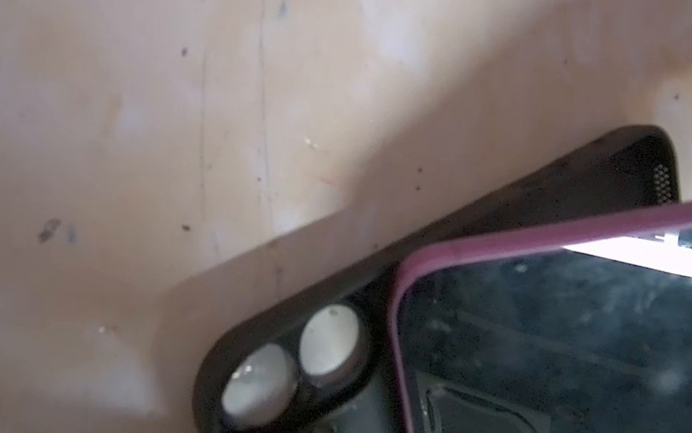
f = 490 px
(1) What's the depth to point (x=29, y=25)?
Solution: Around 7.4 centimetres
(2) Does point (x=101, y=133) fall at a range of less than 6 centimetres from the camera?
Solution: Nope
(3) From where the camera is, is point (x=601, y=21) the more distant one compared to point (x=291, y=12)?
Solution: Yep
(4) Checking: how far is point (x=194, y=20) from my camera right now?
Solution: Around 8.7 centimetres
